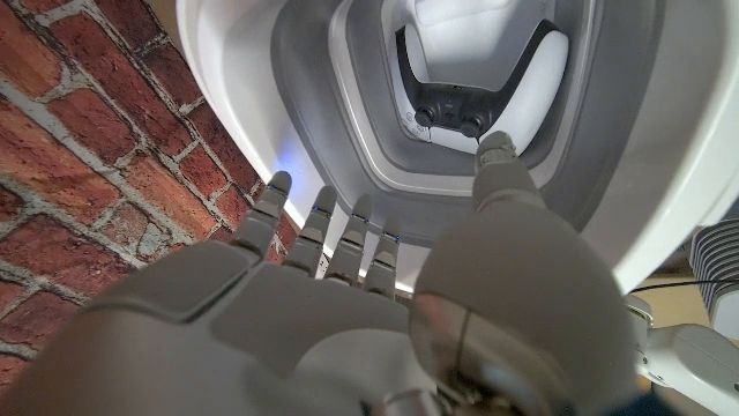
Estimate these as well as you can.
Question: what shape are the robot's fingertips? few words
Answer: rounded, tapered tips

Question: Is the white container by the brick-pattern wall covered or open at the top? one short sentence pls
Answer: The white container is open at the top.

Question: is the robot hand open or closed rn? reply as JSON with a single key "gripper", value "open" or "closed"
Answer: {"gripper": "open"}

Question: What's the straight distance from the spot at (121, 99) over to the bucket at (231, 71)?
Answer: ~373 mm

